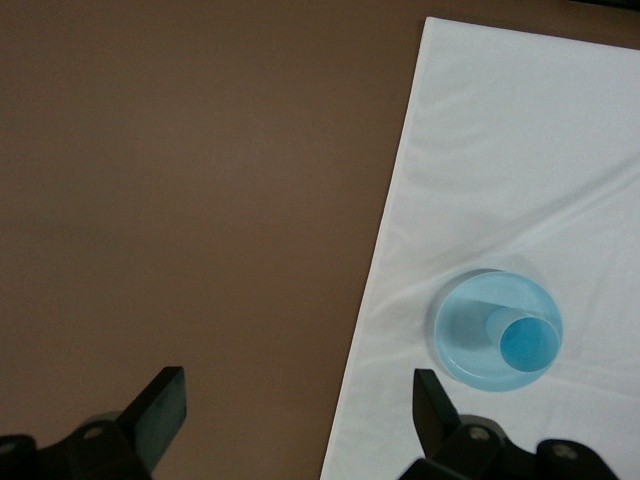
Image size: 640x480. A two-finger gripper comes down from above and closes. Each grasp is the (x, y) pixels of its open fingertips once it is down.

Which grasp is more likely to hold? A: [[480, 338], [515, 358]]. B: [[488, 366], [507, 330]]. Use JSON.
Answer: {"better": "B", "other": "finger_hits_object"}

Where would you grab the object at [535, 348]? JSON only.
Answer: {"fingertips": [[498, 359], [543, 313]]}

